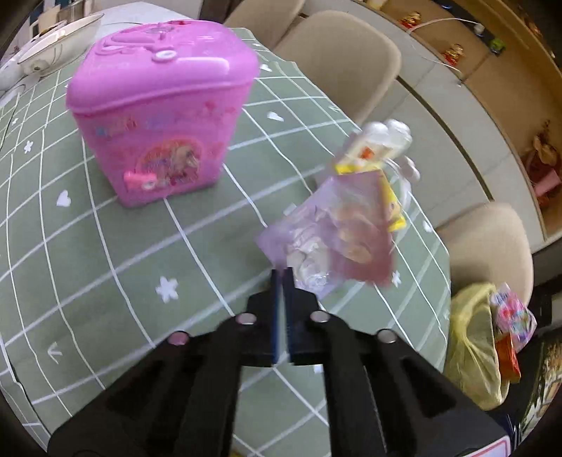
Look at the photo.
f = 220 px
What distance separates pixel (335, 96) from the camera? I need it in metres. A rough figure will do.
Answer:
0.61
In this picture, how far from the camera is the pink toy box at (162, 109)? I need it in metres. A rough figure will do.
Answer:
0.06
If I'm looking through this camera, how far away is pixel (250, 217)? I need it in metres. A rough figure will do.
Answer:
0.14
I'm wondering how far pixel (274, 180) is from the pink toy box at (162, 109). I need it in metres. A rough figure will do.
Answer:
0.11
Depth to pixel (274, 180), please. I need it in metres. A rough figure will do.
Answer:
0.16
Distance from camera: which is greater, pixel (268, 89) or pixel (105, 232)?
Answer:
pixel (268, 89)
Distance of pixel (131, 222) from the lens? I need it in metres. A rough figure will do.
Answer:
0.11
